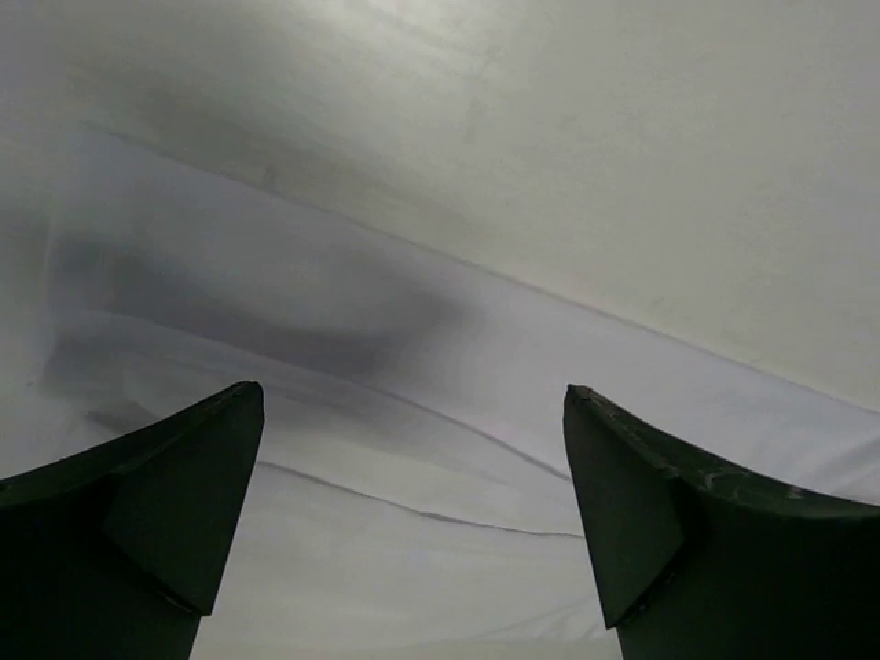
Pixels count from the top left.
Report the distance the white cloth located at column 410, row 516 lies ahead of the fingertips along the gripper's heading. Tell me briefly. 1.6 cm along the approach axis.
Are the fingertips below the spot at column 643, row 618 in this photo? No.
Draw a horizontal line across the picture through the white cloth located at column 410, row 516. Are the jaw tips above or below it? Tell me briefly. The jaw tips appear above the white cloth located at column 410, row 516 in the picture.
